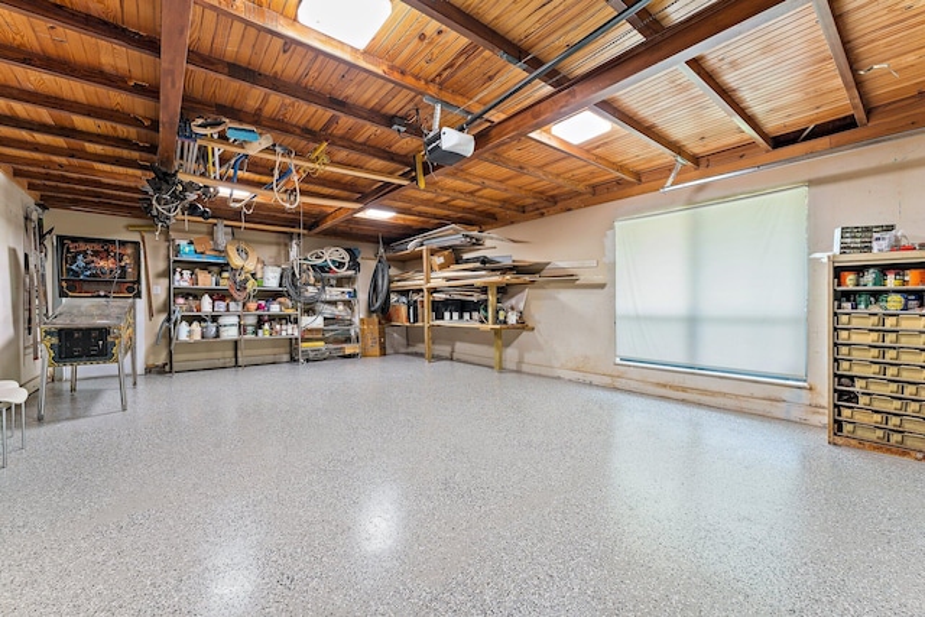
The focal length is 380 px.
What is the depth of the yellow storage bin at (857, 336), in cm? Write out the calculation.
Edges: (836, 334), (883, 337)
Real span ~ 33.9 cm
Span in the image = sqrt((883 - 836)**2 + (337 - 334)**2) = 47 px
Depth = focal length * real span / span in the image = 380 * 33.9 / 47 = 274.1 cm
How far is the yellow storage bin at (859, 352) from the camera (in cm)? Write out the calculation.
Edges: (836, 350), (882, 354)
Real span ~ 33.5 cm
Span in the image = sqrt((882 - 836)**2 + (354 - 350)**2) = 46 px
Depth = focal length * real span / span in the image = 380 * 33.5 / 46 = 276.7 cm
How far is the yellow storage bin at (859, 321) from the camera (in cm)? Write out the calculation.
Edges: (836, 320), (882, 320)
Real span ~ 33.2 cm
Span in the image = 882 - 836 = 46 px
Depth = focal length * real span / span in the image = 380 * 33.2 / 46 = 274.3 cm
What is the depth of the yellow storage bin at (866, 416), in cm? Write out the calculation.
Edges: (840, 412), (888, 420)
Real span ~ 34.8 cm
Span in the image = sqrt((888 - 840)**2 + (420 - 412)**2) = 49 px
Depth = focal length * real span / span in the image = 380 * 34.8 / 49 = 269.9 cm
